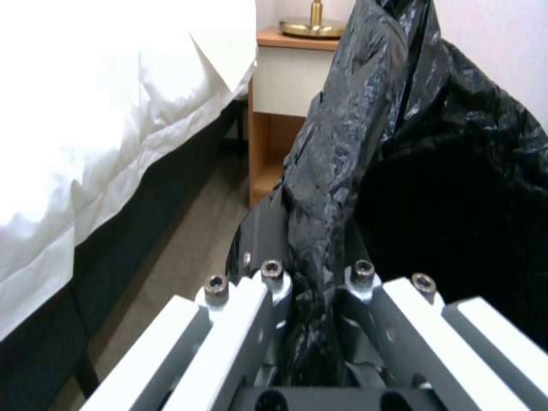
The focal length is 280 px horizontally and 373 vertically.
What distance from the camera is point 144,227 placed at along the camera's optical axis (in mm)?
537

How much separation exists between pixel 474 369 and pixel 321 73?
823 mm

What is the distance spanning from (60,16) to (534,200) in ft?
1.435

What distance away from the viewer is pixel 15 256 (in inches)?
9.27

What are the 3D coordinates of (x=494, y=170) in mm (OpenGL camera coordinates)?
(151, 16, -187)

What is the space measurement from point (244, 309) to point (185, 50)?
0.513 meters

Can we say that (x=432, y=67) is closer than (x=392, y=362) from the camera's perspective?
No

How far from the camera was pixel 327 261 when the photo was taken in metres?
0.091

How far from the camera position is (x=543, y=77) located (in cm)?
104.7

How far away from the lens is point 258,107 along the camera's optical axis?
88.6cm

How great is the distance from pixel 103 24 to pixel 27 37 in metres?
0.109

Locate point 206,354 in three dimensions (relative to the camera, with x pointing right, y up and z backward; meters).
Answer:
(-0.016, -0.027, -0.066)

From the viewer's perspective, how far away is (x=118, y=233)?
45.8 cm

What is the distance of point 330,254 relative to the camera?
0.091m

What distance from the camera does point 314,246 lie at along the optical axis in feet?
0.308

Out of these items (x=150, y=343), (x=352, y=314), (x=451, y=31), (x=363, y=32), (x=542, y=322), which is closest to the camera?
(x=150, y=343)

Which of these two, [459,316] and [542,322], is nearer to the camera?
[459,316]

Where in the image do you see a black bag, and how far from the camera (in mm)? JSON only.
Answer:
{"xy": [365, 142], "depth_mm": 102}
